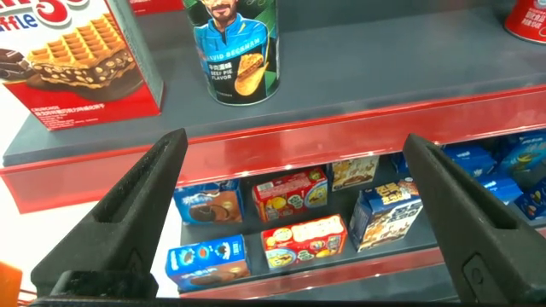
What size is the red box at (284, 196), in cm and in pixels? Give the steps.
True span ≈ 14.4 cm
Edge pixels: (255, 204), (327, 185)
Span in the image = √((327 - 255)² + (204 - 185)²) = 74 px
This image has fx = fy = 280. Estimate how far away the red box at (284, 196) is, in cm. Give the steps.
Depth = focal length × true span / span in the image = 280 × 14.4 / 74 = 54.5 cm
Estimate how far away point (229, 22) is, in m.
0.179
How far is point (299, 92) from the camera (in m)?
0.236
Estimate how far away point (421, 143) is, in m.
0.114
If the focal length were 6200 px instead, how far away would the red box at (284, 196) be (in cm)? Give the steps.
Depth = focal length × true span / span in the image = 6200 × 14.4 / 74 = 1206.5 cm
